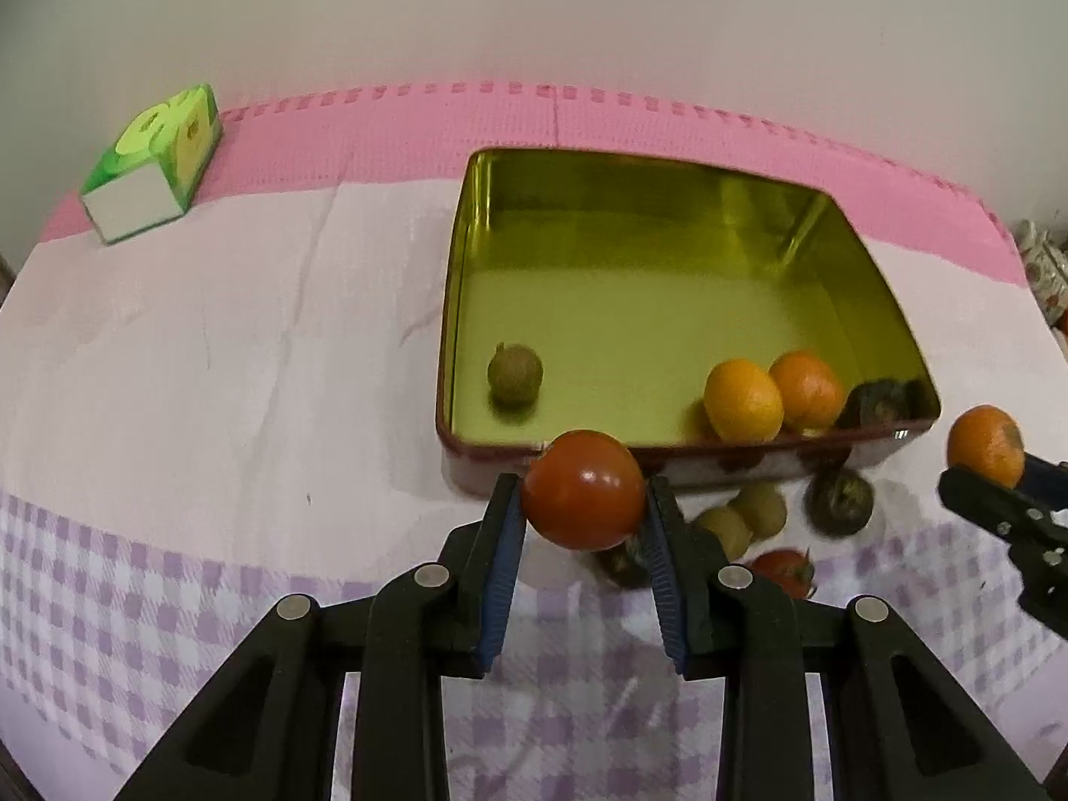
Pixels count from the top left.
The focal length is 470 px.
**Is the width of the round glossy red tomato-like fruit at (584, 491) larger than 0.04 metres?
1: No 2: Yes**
1

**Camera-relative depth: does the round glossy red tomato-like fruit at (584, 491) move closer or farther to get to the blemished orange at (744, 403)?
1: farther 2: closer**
1

